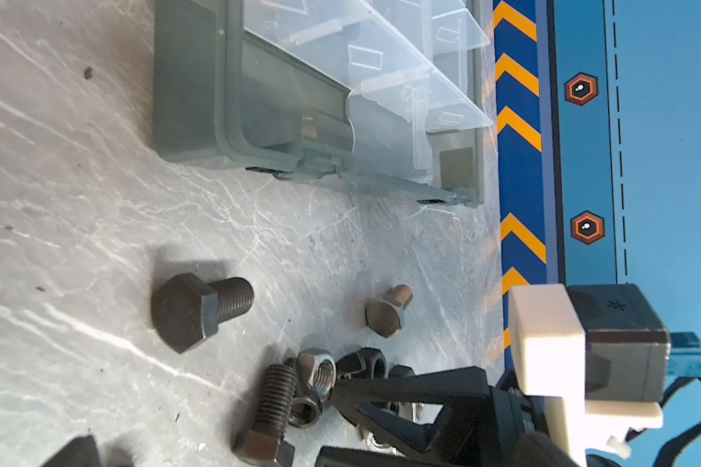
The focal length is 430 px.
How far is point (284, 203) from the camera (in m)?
0.230
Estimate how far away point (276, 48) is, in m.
0.220
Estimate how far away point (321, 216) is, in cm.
25.8
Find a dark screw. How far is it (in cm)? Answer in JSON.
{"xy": [193, 305], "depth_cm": 15.3}
